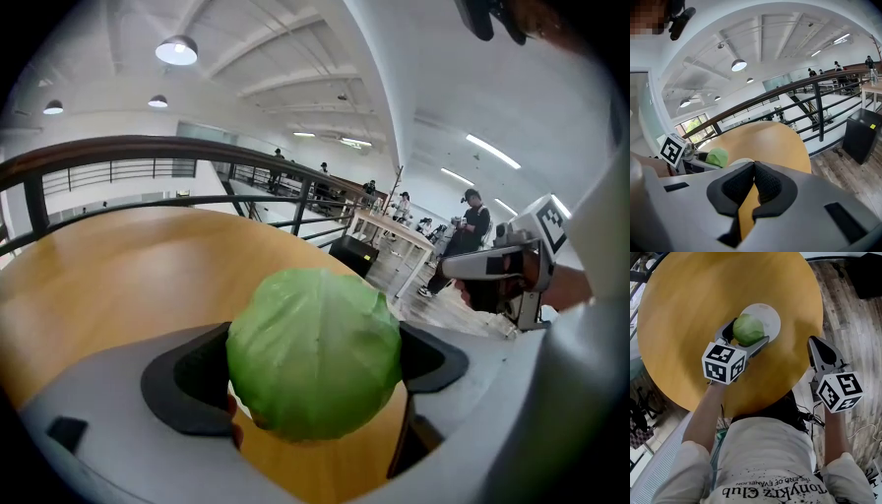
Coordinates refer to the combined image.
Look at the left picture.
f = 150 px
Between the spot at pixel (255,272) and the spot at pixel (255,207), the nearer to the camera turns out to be the spot at pixel (255,272).
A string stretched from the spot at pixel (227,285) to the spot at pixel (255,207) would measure 5.69 metres.
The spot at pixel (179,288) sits 0.17 metres from the camera.
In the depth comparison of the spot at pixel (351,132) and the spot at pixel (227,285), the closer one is the spot at pixel (227,285).
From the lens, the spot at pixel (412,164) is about 4.79 metres away.
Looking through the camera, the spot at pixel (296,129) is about 5.91 metres away.
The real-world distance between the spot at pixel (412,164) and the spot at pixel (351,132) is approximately 2.74 metres.
